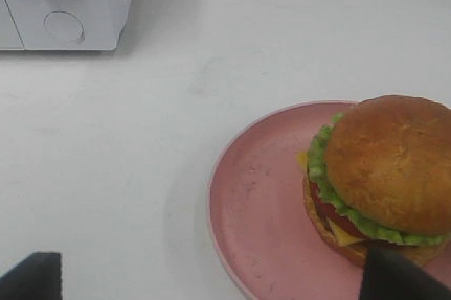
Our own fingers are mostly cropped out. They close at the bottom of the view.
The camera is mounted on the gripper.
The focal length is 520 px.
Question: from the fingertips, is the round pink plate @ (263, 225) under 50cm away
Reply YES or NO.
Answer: YES.

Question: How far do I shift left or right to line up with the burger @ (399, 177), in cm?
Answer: Probably 11.5cm right.

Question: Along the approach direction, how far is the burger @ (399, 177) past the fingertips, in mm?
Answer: 180mm from the fingertips.

